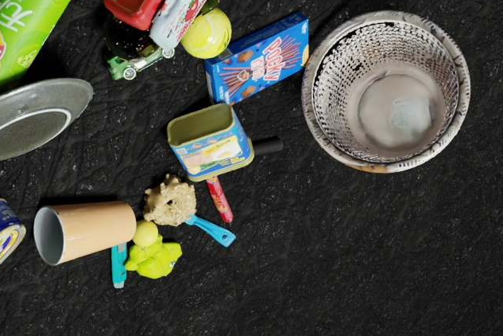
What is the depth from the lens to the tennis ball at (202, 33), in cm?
89.2
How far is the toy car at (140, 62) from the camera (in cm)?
87.2
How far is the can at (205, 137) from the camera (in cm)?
100.9
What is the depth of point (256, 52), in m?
0.993
